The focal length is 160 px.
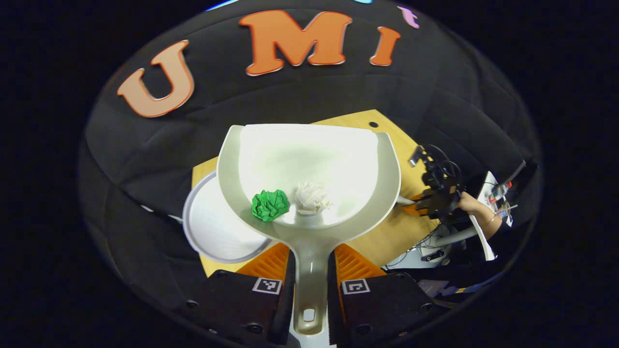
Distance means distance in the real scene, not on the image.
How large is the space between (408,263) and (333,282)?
1.501 m

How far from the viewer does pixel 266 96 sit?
0.461m

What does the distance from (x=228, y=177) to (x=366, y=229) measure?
14.5 cm

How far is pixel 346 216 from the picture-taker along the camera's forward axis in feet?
0.514

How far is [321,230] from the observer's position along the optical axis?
5.74 inches

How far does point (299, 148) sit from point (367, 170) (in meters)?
0.084

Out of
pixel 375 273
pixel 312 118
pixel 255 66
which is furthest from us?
pixel 312 118

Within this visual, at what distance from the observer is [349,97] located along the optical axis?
0.607 m

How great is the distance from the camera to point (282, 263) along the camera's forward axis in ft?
0.310

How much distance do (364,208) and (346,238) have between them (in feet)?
0.161

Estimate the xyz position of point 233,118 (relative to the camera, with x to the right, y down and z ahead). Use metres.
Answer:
(-0.281, -0.246, 0.490)

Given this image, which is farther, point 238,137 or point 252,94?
point 252,94

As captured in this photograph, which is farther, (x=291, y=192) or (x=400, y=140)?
(x=400, y=140)

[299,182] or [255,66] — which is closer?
[299,182]

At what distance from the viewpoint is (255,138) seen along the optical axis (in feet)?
0.560

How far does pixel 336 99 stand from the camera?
0.594m

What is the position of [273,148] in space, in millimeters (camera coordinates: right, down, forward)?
(-41, -36, 172)

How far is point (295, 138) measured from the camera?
17.2 centimetres

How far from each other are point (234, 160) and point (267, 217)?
8.0 cm

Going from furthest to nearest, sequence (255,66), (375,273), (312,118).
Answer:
(312,118) > (255,66) > (375,273)

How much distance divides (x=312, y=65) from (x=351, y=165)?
467 mm

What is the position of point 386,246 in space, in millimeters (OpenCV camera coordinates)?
(281, 292, 460)

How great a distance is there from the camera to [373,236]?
484 millimetres
